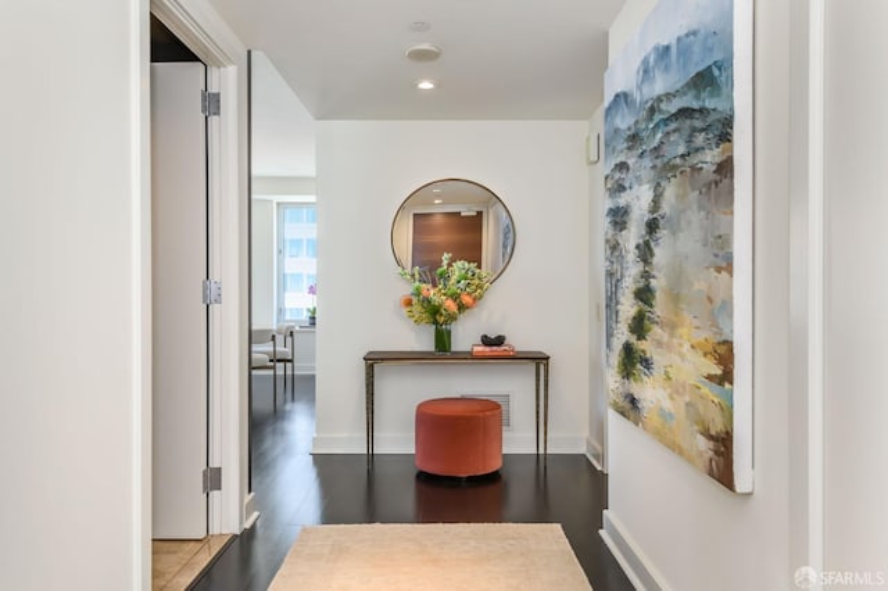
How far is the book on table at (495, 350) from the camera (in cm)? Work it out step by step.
Edge pixels: (470, 350), (515, 350)
Actual size ≈ 31.0 cm
Apparent size = 515 − 470 = 45 px
Focal length ≈ 610 px
Depth = focal length × actual size / apparent size = 610 × 31.0 / 45 = 420.2 cm
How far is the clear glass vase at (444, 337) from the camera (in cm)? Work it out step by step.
Edge pixels: (443, 325), (443, 353)
Actual size ≈ 19.6 cm
Apparent size = 353 − 325 = 28 px
Depth = focal length × actual size / apparent size = 610 × 19.6 / 28 = 427.0 cm
